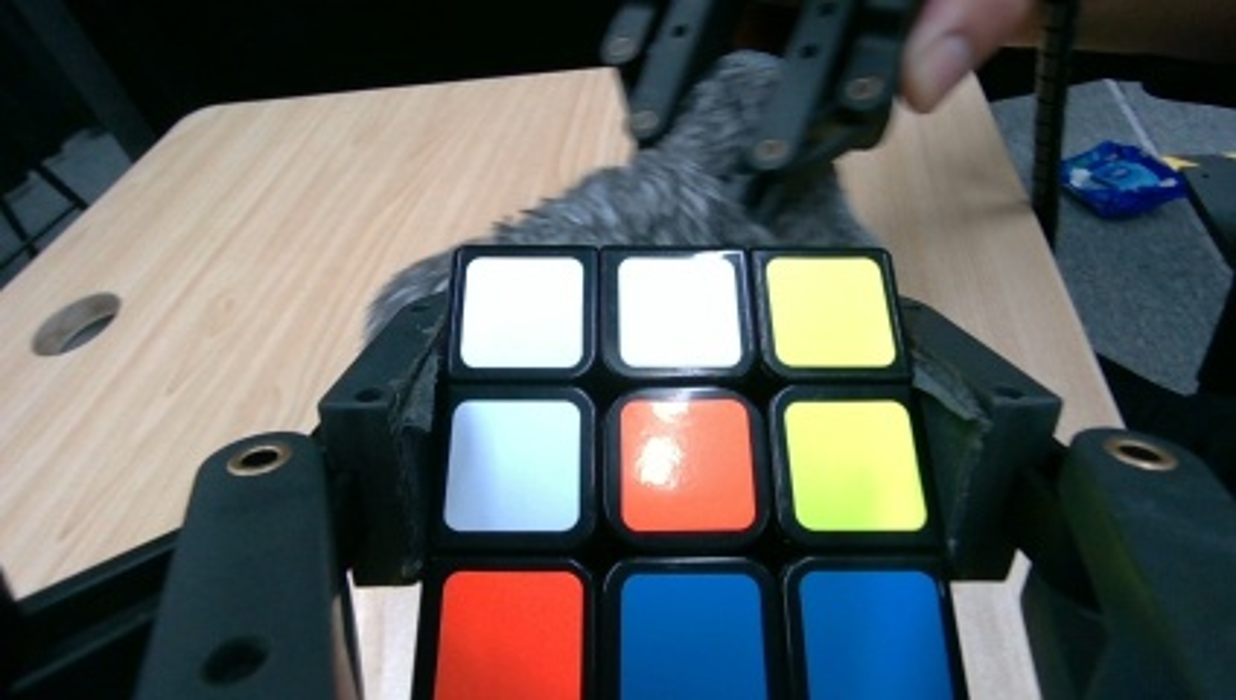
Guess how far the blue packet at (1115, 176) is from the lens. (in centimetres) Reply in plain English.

The depth is 123.7 centimeters.

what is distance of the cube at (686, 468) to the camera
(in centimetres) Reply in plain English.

8.2 centimeters from the camera.

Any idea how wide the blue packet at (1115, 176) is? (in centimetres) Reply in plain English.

I'd put it at 17.8 centimeters.

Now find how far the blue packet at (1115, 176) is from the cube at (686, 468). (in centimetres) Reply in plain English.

155.1 centimeters

